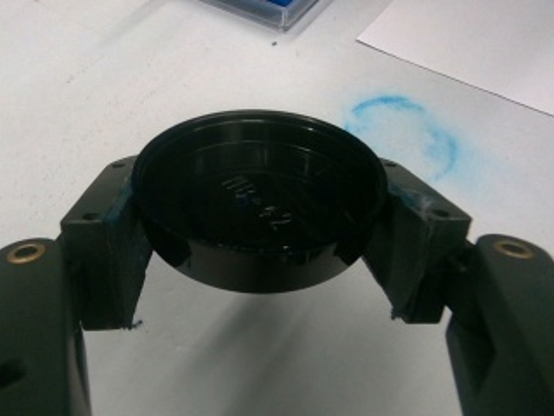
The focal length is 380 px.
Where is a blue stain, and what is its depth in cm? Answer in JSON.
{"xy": [392, 122], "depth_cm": 16.4}
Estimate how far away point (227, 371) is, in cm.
12.3
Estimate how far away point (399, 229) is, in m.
0.086
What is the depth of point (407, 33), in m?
0.190
